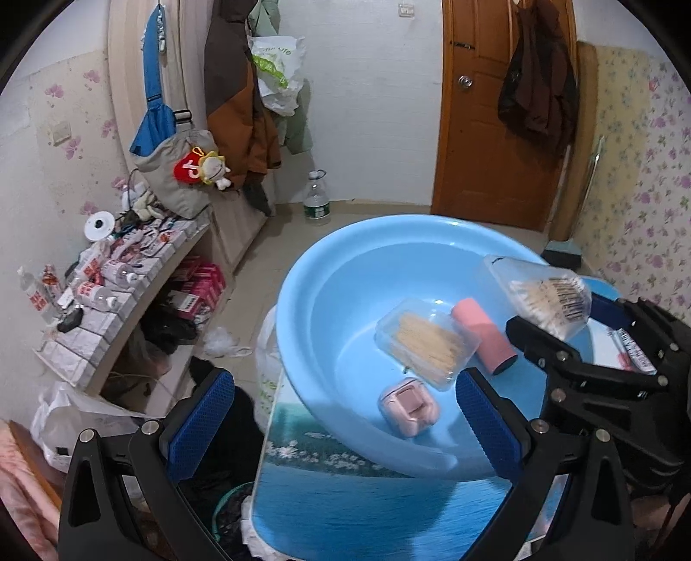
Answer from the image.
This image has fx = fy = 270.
[request] Using depth, how far is the point at column 242, row 127 from the point at column 374, row 496 (feet)? Leave out the unit.
[reply] 3.2
[request] How far would I have to move to get from the point at column 451, row 156 to the point at column 156, row 140 in a straight line (feet)? Leave out the unit.
[reply] 4.7
[request] Camera-to-point at column 156, row 140 range (feet)? Leave out the unit.
[reply] 2.0
[request] camera-to-point at column 406, row 200 minus camera-to-point at column 374, row 496 (feet)? Leave out the unit.
[reply] 4.6
